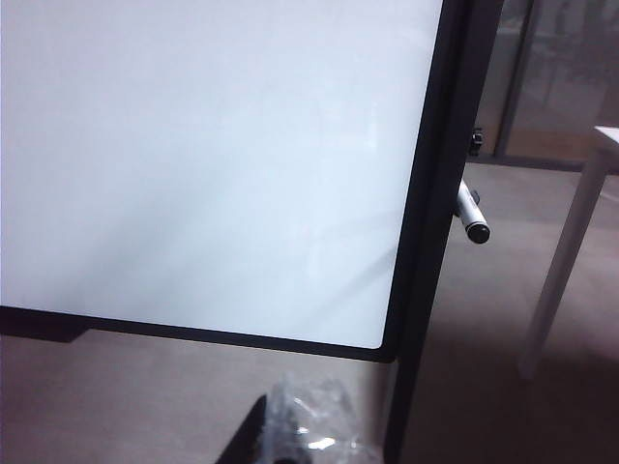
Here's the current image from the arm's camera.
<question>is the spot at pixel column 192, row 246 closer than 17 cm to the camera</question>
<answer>no</answer>
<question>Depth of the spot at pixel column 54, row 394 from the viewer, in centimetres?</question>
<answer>123.0 cm</answer>
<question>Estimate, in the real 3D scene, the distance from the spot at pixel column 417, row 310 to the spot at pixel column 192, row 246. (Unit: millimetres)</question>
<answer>220 mm</answer>
